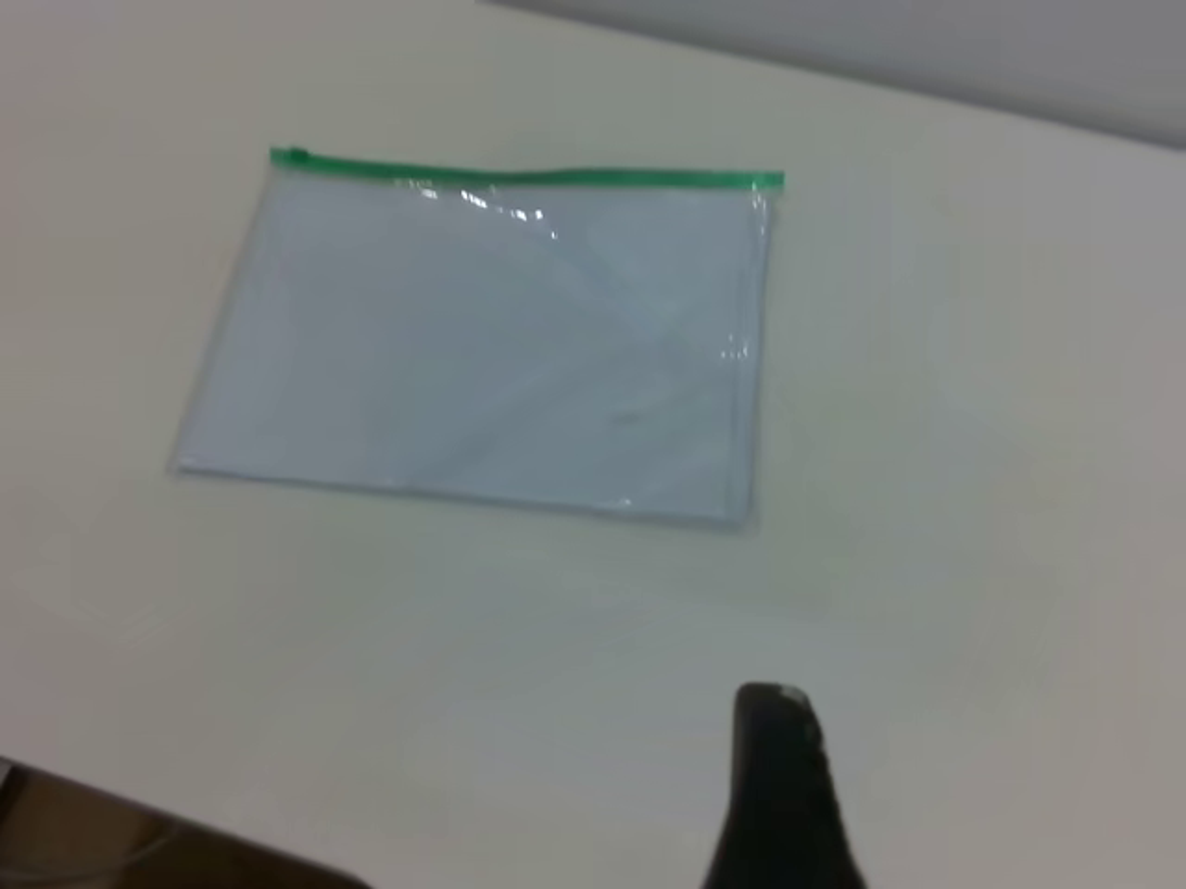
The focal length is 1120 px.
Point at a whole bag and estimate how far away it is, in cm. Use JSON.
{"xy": [490, 334], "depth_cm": 66.0}
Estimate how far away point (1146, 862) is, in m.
0.510
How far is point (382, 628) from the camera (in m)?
0.570
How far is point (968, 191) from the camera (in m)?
0.712
